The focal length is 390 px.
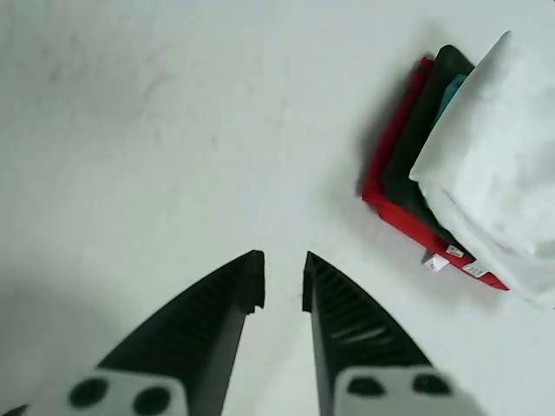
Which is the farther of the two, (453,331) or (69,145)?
(453,331)

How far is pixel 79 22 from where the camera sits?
0.274 meters

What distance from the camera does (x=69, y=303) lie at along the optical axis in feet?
0.853

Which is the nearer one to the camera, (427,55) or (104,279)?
(104,279)

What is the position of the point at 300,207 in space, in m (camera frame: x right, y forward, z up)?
(0.011, 0.309, 0.001)

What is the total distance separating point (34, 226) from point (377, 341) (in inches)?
9.89

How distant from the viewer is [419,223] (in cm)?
30.6

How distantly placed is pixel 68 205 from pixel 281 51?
0.196 m

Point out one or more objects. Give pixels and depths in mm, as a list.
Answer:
- red shirt [375, 182]: 310 mm

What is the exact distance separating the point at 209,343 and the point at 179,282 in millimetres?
199

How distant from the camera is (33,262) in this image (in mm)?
256

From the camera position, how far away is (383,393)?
7.5cm

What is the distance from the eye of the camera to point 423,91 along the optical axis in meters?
0.323

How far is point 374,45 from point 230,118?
14.3 centimetres

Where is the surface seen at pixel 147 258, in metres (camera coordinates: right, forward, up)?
(-0.097, 0.275, -0.035)

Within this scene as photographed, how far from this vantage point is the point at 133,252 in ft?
0.895

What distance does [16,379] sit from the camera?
24.8 cm

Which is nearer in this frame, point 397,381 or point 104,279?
point 397,381
